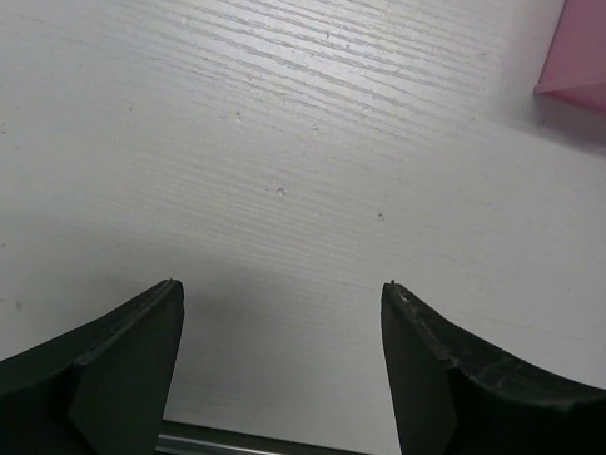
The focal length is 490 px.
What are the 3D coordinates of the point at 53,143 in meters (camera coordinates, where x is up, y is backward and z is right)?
(0.039, -0.229, -0.117)

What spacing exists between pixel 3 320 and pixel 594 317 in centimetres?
32.3

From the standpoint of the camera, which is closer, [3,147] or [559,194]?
[3,147]

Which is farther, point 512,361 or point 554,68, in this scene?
point 554,68

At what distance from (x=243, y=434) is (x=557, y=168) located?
22.6cm

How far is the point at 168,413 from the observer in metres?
0.26

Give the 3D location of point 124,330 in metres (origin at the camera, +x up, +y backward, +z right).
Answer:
(-0.021, -0.101, -0.037)

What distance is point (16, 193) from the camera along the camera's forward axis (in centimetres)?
23.0

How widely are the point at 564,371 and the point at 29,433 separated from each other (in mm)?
302

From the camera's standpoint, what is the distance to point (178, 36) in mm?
230

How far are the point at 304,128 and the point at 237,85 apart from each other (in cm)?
3.9

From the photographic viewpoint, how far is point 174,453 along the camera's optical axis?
25.9 centimetres

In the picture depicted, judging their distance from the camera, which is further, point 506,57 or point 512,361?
point 506,57

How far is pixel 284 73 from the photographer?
0.787 ft

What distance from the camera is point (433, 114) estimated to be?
25.4cm

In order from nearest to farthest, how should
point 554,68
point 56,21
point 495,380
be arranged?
1. point 495,380
2. point 56,21
3. point 554,68

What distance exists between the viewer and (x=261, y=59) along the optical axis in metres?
0.24

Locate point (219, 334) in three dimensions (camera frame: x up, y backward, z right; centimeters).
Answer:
(-5.6, -25.6, -4.4)

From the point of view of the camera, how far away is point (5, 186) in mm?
229

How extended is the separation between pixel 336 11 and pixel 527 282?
0.587 ft

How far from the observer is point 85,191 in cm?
23.5

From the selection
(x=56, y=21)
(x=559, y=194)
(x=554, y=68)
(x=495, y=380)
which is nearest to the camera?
(x=495, y=380)

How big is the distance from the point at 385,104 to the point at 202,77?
9.1 centimetres
